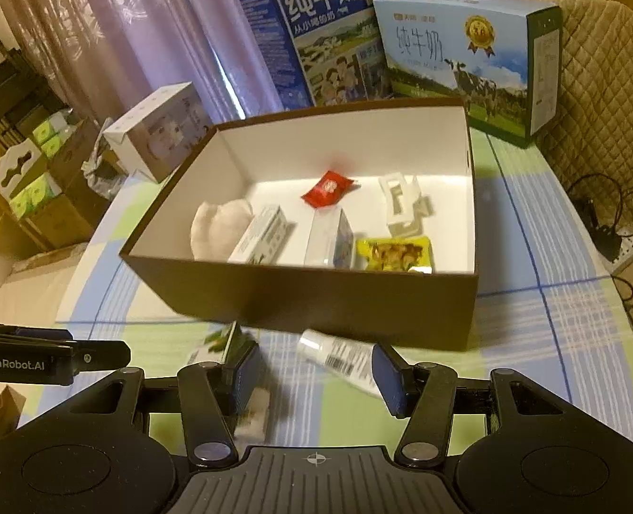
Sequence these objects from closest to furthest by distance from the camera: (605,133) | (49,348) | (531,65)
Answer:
(49,348), (531,65), (605,133)

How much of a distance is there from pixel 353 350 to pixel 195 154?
32.5 cm

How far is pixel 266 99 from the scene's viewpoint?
1.506 m

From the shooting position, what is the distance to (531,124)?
41.2 cm

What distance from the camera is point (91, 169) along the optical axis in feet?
3.495

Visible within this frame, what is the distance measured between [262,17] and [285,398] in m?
0.505

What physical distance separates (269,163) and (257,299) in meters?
0.266

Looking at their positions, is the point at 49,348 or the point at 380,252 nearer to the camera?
the point at 49,348

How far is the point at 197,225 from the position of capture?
41.2 centimetres

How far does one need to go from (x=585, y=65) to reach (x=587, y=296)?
1.563 feet

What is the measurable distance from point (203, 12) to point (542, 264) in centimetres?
150.4

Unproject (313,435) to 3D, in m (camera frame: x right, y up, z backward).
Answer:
(-0.003, -0.156, -0.284)

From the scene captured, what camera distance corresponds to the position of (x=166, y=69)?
4.554ft

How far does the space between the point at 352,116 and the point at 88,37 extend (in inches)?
65.33

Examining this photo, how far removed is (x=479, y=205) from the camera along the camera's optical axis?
0.398 metres

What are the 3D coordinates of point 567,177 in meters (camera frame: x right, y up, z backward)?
(0.540, 0.175, -0.610)

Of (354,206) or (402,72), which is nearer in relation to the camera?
(354,206)

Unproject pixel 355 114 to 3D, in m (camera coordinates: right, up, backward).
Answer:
(0.047, 0.174, -0.406)

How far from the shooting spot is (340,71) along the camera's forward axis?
1.705 feet

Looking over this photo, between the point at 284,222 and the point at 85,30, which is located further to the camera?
the point at 85,30

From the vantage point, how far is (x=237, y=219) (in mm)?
430

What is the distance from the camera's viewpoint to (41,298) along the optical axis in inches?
41.66

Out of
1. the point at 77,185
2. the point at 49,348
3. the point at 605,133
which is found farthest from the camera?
the point at 77,185
